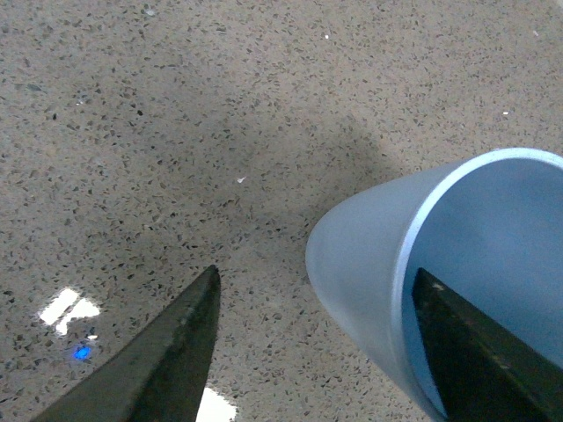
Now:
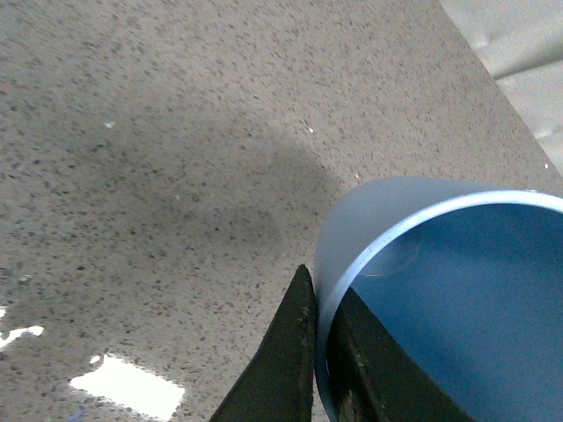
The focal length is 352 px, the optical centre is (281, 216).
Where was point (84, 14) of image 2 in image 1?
[231, 71]
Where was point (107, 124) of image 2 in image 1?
[240, 179]
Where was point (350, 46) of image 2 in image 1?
[486, 100]
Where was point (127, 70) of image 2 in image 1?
[264, 125]
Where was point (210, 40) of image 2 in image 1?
[345, 94]
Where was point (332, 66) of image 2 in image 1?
[465, 122]
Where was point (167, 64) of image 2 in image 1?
[301, 119]
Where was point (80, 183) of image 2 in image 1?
[209, 238]
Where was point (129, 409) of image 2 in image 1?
out of view
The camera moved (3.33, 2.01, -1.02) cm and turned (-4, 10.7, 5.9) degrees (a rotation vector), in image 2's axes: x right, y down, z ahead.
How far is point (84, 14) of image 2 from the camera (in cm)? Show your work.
In image 1: (231, 71)
Lens distortion: small
With the camera's turn undone = (231, 71) rotated by (4, -10.7, -5.9) degrees = (141, 43)
Parallax in x = 141 - 84 = 57 px
Pixels from centre = 141 - 281 = -140 px
Depth = (focal length * move right - pixels from centre * move ahead) / parallax = (352 * 3.33 - (-140) * (-1.02)) / 57 = (1172.16 - 142.8) / 57 = 1029.36 / 57 = 18.1 cm
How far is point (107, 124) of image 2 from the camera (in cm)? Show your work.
In image 1: (240, 179)
Lens distortion: small
With the camera's turn undone = (240, 179) rotated by (4, -10.7, -5.9) degrees = (165, 160)
Parallax in x = 165 - 107 = 58 px
Pixels from centre = 165 - 281 = -116 px
Depth = (focal length * move right - pixels from centre * move ahead) / parallax = (352 * 3.33 - (-116) * (-1.02)) / 58 = (1172.16 - 118.32) / 58 = 1053.84 / 58 = 18.2 cm
